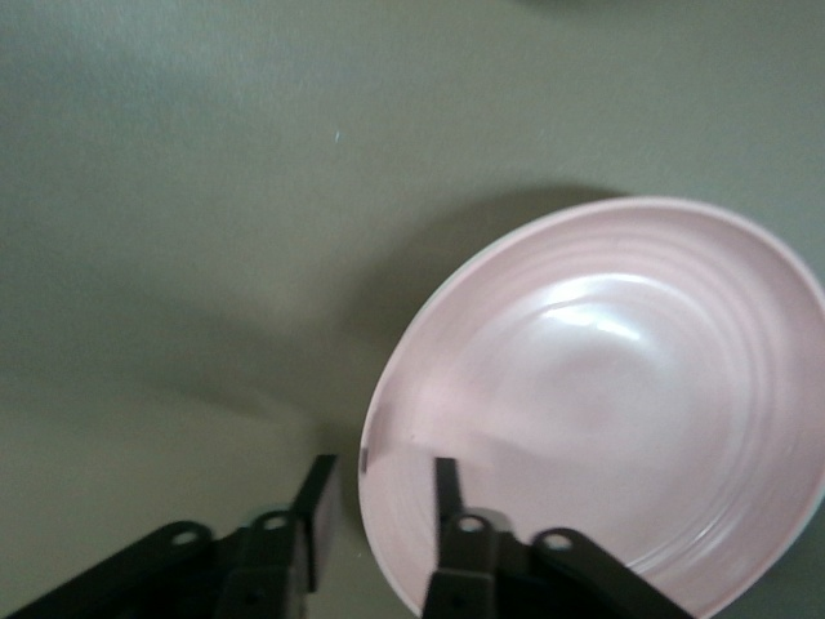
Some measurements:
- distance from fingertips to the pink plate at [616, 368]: 4 inches.
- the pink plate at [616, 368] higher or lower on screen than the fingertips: Higher.
